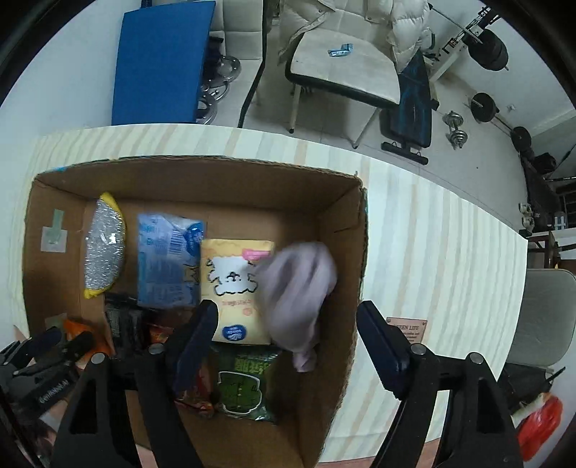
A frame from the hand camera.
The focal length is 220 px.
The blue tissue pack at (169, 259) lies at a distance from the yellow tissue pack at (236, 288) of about 3.0 inches.
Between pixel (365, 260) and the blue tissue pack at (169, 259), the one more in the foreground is pixel (365, 260).
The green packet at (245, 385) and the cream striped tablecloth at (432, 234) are 11.5 inches apart.
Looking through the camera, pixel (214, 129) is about 9.4 inches away.
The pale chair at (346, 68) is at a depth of 23.5 inches.
